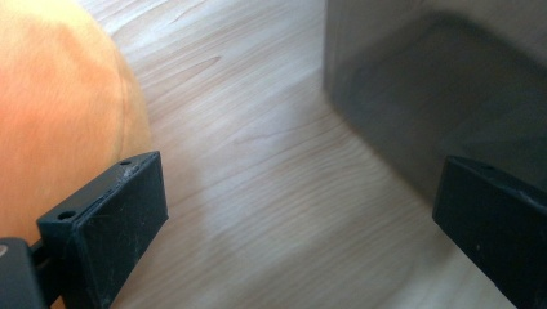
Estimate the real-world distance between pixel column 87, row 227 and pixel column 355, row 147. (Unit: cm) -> 12.1 centimetres
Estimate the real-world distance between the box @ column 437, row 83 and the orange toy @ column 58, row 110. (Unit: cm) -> 17.6 centimetres
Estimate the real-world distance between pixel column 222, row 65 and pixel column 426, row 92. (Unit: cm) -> 11.9 centimetres
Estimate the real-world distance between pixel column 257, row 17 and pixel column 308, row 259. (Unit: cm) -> 15.6 centimetres
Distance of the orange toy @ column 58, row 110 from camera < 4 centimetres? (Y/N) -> N
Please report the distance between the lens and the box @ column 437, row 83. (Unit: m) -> 0.158 metres
